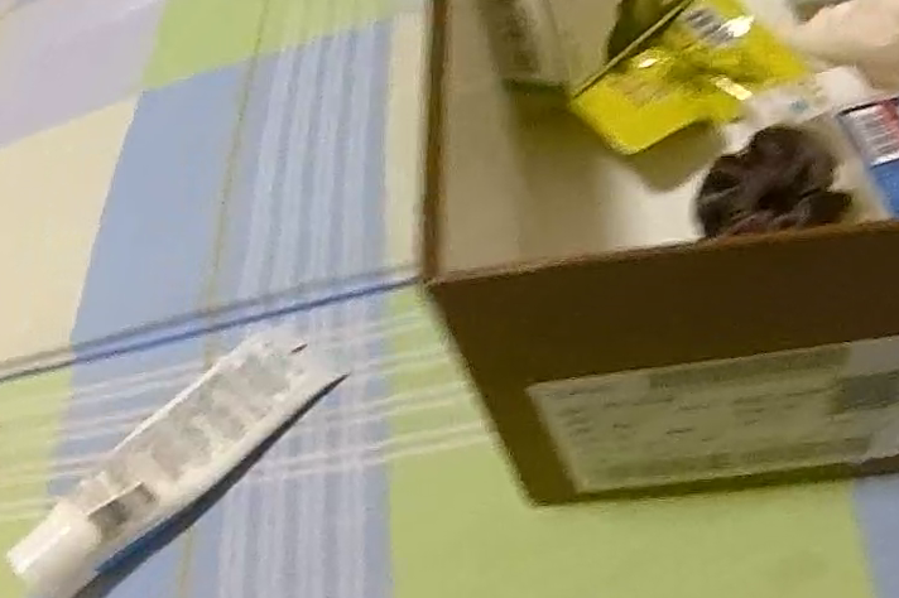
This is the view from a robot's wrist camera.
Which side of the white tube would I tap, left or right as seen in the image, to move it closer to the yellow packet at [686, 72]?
left
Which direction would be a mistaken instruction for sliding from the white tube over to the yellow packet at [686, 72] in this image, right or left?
left
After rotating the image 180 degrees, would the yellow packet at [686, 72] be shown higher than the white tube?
no
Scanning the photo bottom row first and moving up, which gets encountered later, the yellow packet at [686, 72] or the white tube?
the yellow packet
